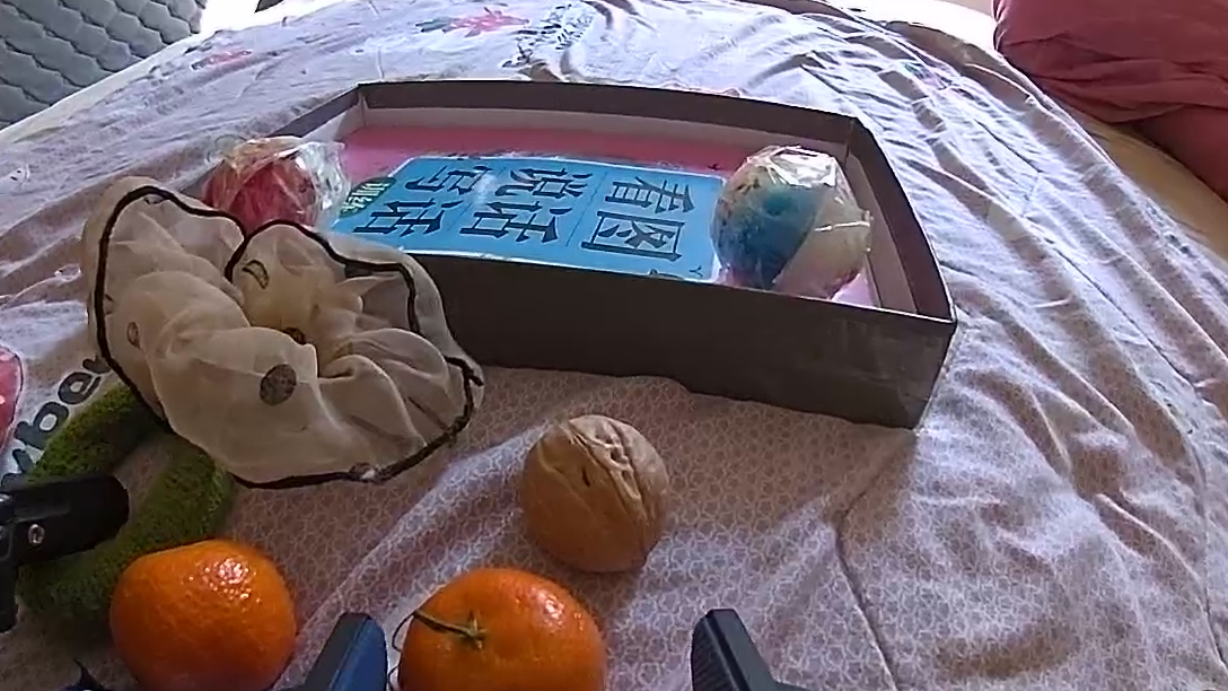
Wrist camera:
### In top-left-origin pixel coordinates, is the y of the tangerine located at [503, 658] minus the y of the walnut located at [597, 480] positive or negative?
Positive.

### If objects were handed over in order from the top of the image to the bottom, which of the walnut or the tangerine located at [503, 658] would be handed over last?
The tangerine.

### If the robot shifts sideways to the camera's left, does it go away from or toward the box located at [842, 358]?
Away from.

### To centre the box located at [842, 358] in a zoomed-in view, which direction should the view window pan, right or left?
Right.

